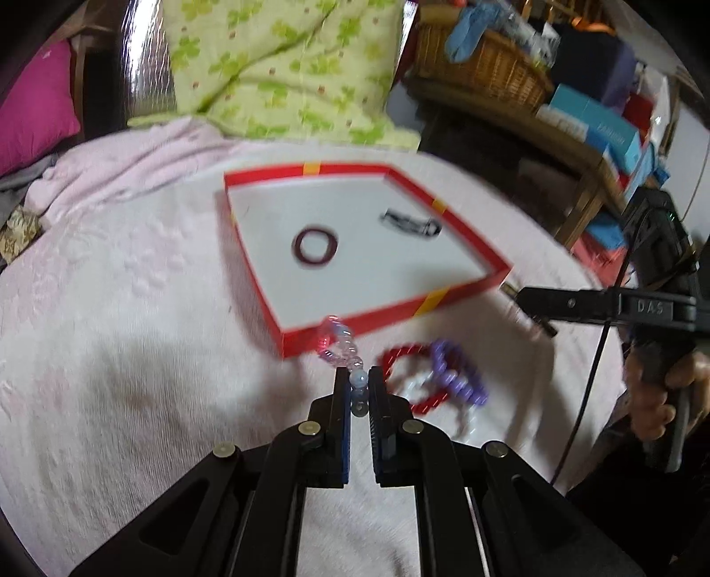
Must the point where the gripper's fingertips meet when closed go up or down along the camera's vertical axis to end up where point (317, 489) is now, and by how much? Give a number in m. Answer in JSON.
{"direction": "down", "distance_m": 0.069}

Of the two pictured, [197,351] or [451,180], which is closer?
[197,351]

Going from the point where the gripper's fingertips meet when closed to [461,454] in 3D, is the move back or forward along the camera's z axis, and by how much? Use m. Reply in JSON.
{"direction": "back", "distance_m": 0.060}

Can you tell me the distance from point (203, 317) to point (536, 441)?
0.287 meters

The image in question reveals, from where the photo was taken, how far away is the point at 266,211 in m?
0.288

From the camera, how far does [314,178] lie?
36.2 cm

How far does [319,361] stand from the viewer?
0.604 feet

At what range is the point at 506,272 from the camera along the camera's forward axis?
27.1cm

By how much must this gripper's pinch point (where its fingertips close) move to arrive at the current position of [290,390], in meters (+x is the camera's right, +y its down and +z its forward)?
(-0.041, 0.020, 0.035)

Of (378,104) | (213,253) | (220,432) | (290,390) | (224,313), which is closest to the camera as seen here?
(220,432)

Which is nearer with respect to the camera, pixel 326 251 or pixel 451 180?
pixel 326 251

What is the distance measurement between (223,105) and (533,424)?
0.929 meters

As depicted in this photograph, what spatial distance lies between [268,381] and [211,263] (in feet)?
0.436

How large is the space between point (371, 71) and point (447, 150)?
52.2 cm

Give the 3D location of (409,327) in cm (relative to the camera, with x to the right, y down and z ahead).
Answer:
(4.5, 1.9, 22.0)

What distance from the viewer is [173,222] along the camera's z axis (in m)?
0.252

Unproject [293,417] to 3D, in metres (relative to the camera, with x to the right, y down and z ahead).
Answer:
(-0.038, 0.069, 0.154)

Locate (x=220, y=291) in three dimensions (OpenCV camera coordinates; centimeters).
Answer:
(-11.2, -1.1, 20.8)

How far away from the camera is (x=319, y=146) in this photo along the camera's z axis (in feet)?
1.748

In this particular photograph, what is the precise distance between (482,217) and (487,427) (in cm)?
38.7

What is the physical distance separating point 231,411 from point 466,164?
3.796 ft

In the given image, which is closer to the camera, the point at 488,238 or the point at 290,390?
the point at 290,390

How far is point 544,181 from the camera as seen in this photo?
69.9 cm

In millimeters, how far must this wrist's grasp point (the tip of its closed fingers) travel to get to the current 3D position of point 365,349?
67

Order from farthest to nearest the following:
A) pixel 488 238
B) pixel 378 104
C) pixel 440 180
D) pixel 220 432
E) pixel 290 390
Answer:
1. pixel 378 104
2. pixel 440 180
3. pixel 488 238
4. pixel 290 390
5. pixel 220 432

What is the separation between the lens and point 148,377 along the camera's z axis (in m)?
0.141

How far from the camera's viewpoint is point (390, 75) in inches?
27.44
